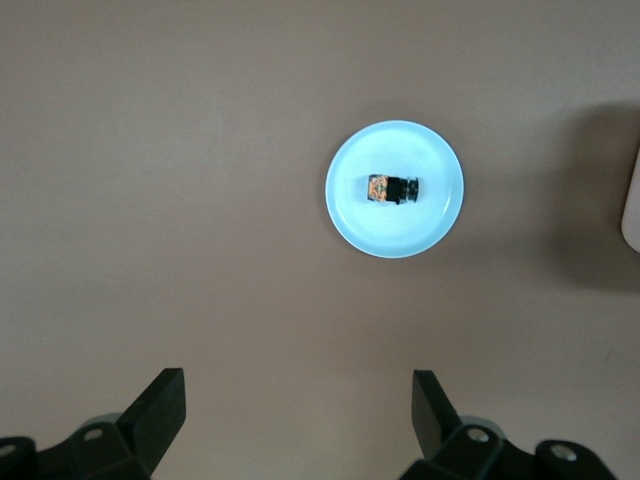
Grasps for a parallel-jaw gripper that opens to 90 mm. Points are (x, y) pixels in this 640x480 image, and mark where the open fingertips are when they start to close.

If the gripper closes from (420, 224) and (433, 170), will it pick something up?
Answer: No

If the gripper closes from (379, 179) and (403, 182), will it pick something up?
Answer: No

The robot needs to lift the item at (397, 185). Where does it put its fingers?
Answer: [[388, 209], [393, 168]]

